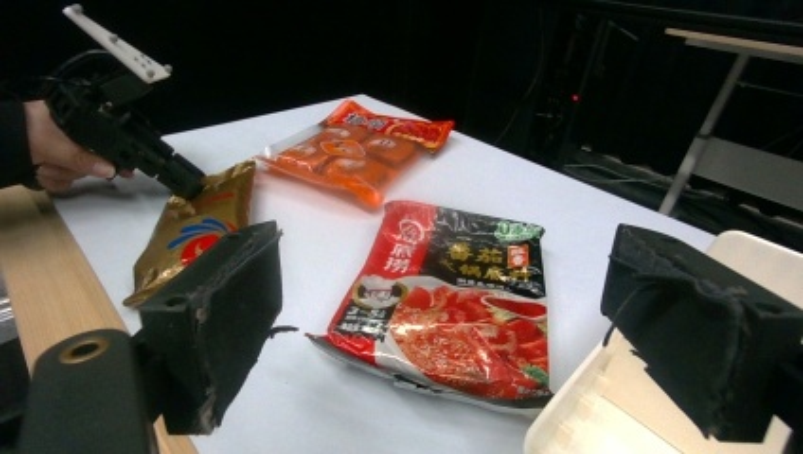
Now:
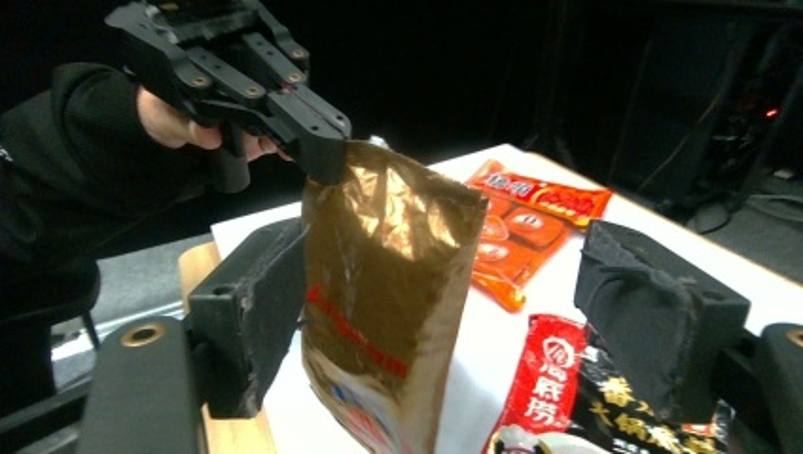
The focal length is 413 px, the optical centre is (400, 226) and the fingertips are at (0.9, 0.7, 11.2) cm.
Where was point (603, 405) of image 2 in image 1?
[449, 261]
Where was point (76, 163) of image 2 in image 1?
out of view
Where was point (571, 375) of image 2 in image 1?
[422, 242]
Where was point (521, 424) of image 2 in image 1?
[381, 274]
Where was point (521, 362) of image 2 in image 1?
[380, 235]
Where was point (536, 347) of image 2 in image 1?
[393, 225]
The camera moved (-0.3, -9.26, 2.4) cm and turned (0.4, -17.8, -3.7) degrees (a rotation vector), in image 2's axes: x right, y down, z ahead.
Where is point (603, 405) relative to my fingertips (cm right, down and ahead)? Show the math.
In image 1: (449, 261)
Lens distortion: small
With the camera's turn undone = (449, 261) rotated by (-0.4, 17.8, 3.7) degrees = (586, 275)
Parallax in y = 275 - 405 = -130 px
Pixels from centre = 275 - 226 = 49 px
Depth = (focal length · move down - pixels from centre · move ahead) / parallax = (413 · (-9.26) - 49 · 2.4) / (-130) = (-3824.38 - 117.6) / (-130) = -3941.98 / (-130) = 30.3 cm
Right of the camera ≈ 15.0 cm
Down from the camera ≈ 13.3 cm
Offset = (right, down, depth) - fingertips = (15.0, 13.3, 30.3) - (0.9, 0.7, 11.2) = (14.1, 12.6, 19.1) cm
Between the fingers? no
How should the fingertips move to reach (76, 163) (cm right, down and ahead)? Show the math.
In image 1: out of view, so can't triangulate
Depth by eye ≈ 24.4 cm
Right of the camera ≈ -19.3 cm
Down from the camera ≈ -3.8 cm
Offset = (right, down, depth) - fingertips = (-19.3, -3.8, 24.4) - (0.9, 0.7, 11.2) = (-20.2, -4.5, 13.2) cm
Between the fingers? no
